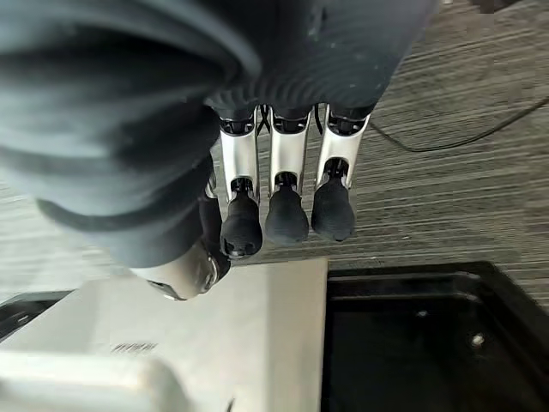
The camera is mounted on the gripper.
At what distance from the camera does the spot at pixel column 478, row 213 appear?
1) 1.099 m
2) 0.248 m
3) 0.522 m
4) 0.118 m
3) 0.522 m

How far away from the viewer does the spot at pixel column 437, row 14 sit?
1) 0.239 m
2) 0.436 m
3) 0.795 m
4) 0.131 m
2) 0.436 m

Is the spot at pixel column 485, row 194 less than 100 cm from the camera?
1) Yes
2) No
1) Yes

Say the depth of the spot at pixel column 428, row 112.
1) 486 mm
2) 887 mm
1) 486 mm

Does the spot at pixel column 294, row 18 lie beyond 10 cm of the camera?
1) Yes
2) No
2) No

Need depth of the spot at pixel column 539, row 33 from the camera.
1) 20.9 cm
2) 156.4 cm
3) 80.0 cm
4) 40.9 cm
4) 40.9 cm

